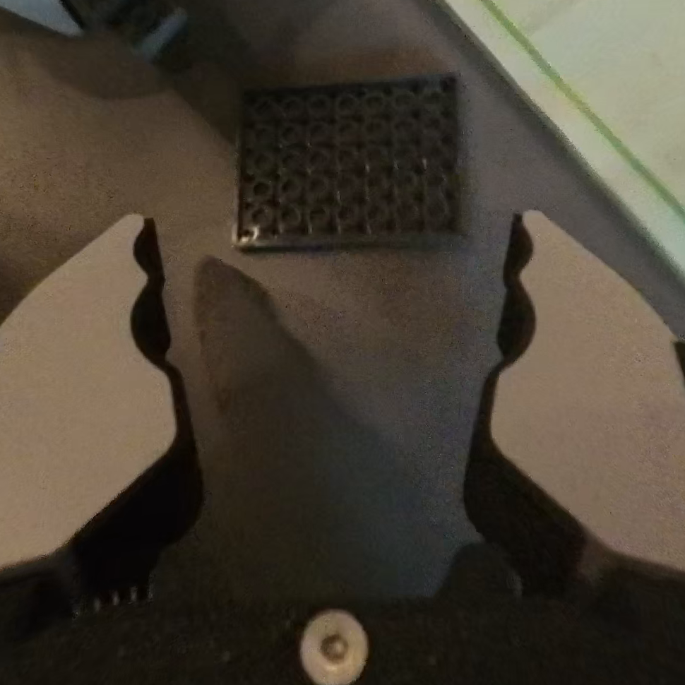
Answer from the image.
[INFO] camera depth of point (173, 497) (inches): 3
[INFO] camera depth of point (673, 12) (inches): 6
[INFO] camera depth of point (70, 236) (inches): 7
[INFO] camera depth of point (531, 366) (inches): 3
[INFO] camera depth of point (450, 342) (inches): 6
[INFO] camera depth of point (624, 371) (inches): 3
